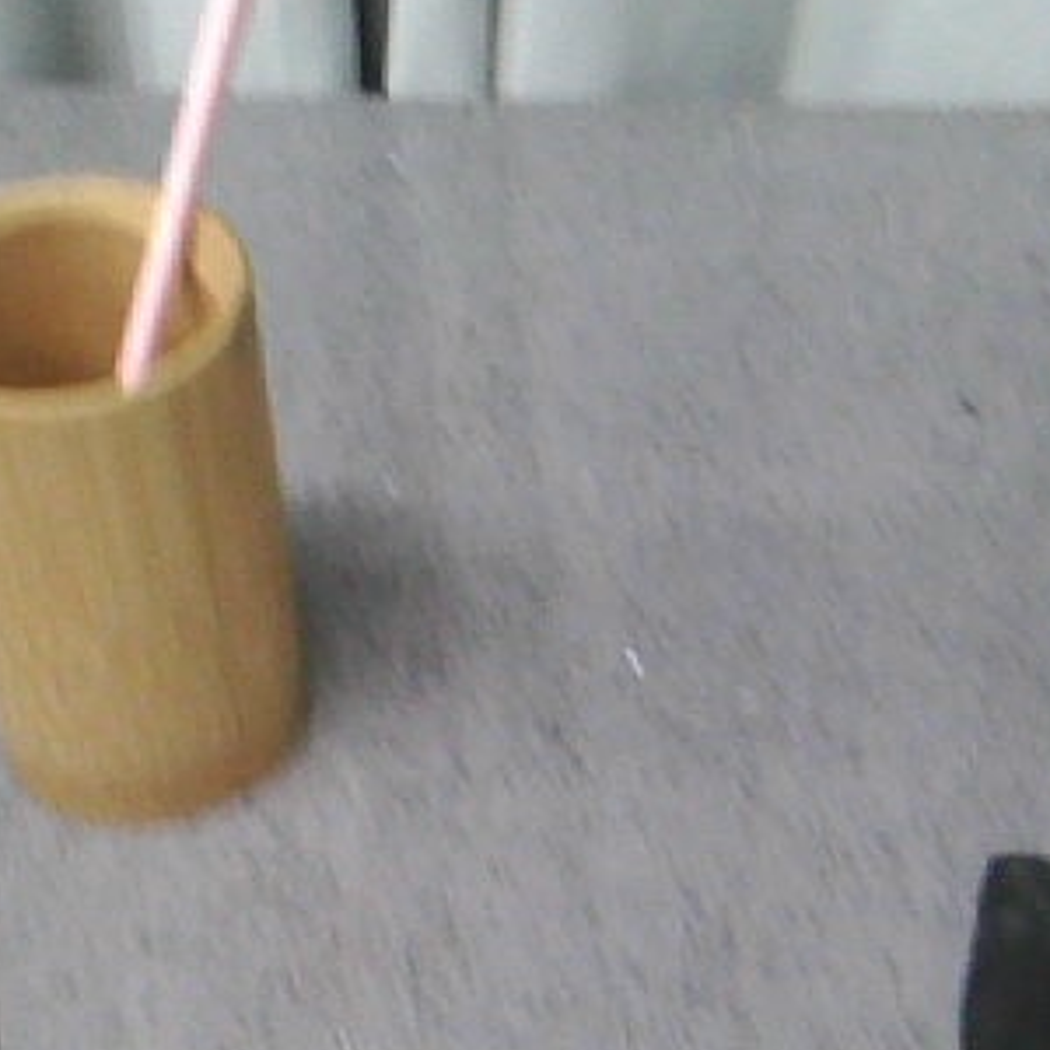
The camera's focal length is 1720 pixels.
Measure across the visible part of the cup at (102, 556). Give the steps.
Physical span ≈ 14.8 cm
Edges: (40, 180), (146, 818)
Span in the image = √((146 − 40)² + (818 − 180)²) = 647 px
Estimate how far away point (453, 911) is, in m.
0.395
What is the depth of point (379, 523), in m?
0.496
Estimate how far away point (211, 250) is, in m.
0.371
